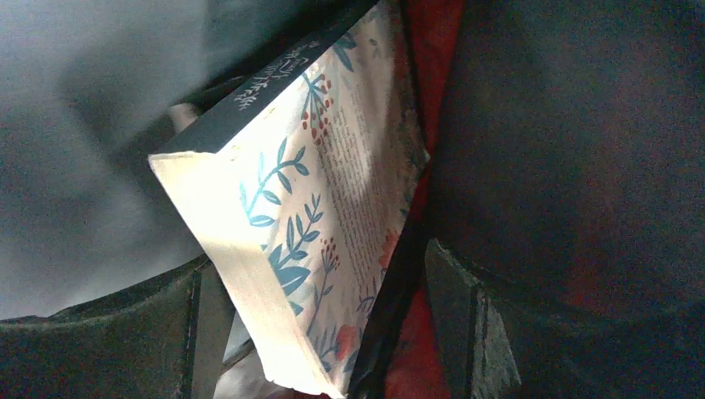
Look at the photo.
more distant of point (84,30) / point (126,221): Point (126,221).
point (242,292) distance from lens: 4 inches.
point (87,88) distance from lens: 5 inches.
point (194,319) range from camera: 4 inches.
range point (126,221) to point (194,319): 3 inches.
